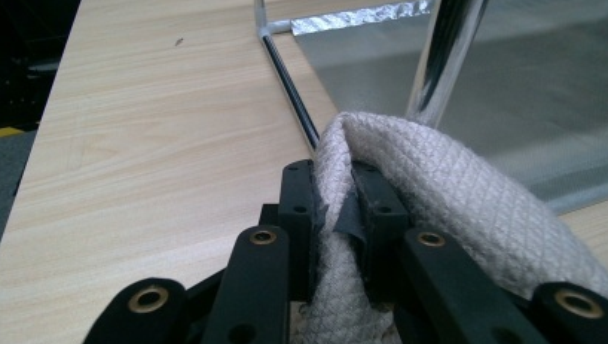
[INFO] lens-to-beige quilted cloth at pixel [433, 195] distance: 9.4 cm
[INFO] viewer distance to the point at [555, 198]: 19.1 cm
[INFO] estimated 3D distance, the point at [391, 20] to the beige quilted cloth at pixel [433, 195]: 30.6 cm
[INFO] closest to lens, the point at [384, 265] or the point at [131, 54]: The point at [384, 265]
